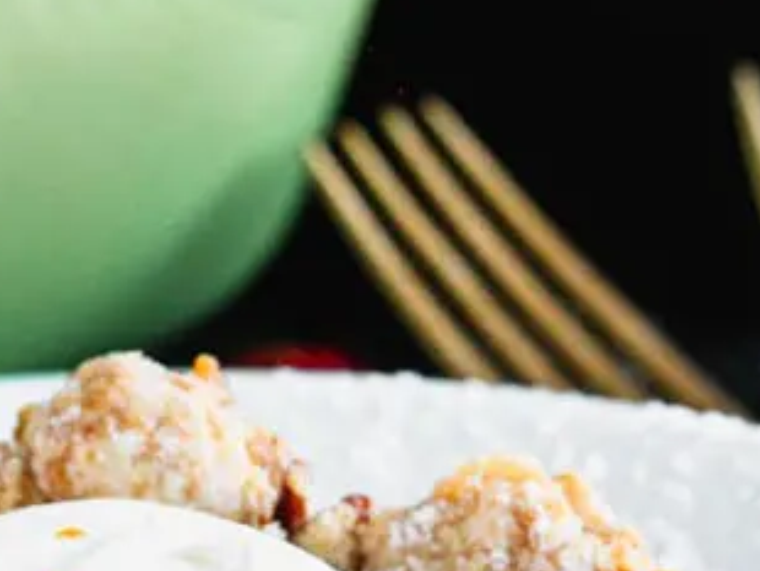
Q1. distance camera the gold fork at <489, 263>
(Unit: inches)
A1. 20.9 in

